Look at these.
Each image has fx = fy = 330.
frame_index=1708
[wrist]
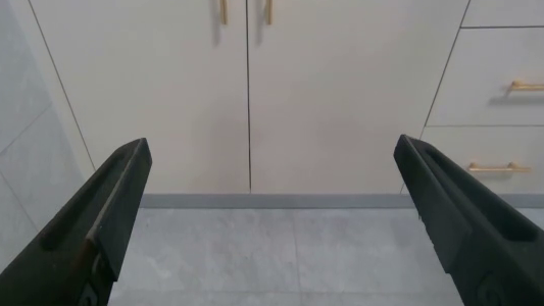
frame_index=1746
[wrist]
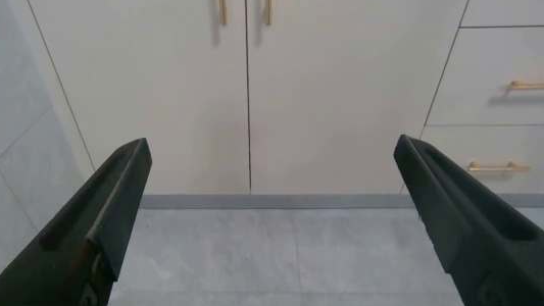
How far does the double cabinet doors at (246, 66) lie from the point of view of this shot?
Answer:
68.4 centimetres
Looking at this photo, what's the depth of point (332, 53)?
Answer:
67.9 centimetres
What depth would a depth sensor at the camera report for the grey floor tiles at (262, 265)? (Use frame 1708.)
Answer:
86.4 centimetres
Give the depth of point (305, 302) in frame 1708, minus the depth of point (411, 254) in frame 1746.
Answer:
-12.1 centimetres
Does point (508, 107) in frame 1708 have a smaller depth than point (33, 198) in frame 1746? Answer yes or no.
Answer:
no
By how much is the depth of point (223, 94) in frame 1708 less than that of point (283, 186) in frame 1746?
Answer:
19.2 centimetres
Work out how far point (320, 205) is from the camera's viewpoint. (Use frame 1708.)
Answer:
103.1 centimetres
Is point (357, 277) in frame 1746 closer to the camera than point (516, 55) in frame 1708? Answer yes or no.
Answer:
no
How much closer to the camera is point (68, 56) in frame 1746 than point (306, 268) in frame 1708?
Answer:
22.2 centimetres
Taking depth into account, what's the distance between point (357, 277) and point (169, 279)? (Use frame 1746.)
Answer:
48.3 centimetres
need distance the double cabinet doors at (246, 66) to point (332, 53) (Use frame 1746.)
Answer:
17.6 centimetres
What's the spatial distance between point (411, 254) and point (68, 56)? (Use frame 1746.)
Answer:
96.3 centimetres
